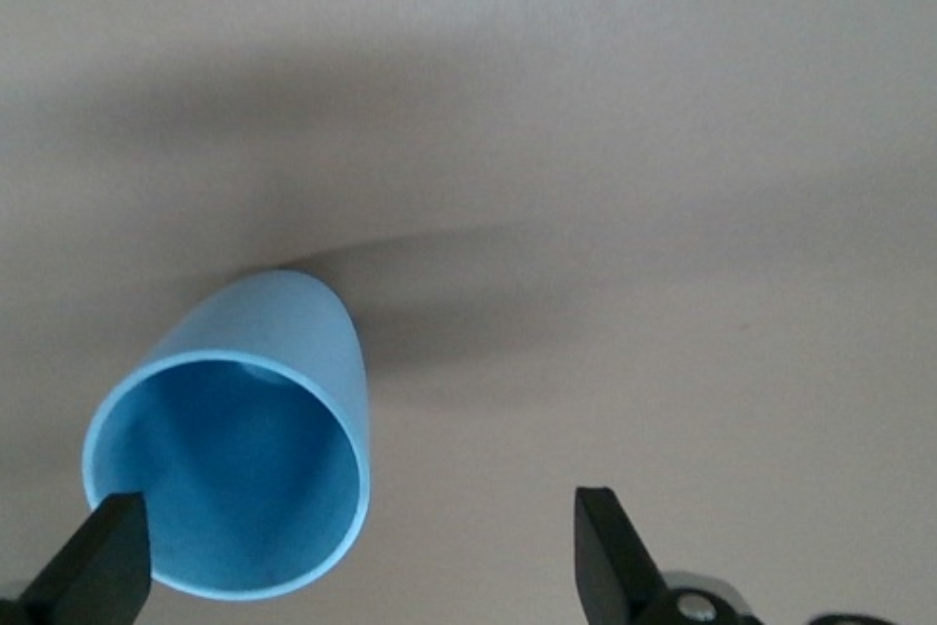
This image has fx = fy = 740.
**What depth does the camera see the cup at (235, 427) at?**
275 millimetres

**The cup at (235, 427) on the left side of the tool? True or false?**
True

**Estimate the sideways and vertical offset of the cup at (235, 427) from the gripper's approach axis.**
54 millimetres left; 25 millimetres down

